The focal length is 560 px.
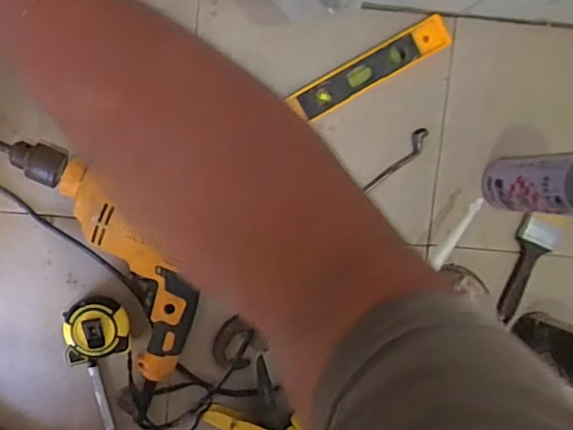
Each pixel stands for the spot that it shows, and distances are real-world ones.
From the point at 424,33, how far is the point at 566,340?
37.4 centimetres

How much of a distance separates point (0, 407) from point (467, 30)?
69.8 cm

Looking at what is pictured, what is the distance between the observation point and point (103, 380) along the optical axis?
0.634 metres

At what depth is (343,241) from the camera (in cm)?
24.0

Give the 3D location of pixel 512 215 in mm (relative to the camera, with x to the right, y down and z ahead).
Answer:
(264, 1, 700)

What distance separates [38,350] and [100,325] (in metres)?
0.094

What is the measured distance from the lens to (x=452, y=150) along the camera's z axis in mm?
694

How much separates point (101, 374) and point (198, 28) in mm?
413

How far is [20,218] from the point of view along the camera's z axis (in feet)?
1.992

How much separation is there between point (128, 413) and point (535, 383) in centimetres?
53.2

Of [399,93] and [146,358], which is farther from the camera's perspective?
[399,93]

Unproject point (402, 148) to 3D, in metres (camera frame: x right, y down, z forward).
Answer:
(0.134, -0.077, 0.688)

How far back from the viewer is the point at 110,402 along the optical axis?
0.636 m

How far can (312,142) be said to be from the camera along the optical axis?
0.252 m

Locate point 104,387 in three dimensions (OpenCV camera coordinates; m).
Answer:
(-0.212, 0.202, 0.635)

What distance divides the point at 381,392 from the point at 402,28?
0.550m

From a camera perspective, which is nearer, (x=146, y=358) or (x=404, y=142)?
(x=146, y=358)

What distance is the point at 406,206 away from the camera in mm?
708

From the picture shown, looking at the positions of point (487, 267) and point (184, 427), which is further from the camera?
point (487, 267)

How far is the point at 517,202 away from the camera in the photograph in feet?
2.119

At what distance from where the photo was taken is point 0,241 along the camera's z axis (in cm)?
60.7
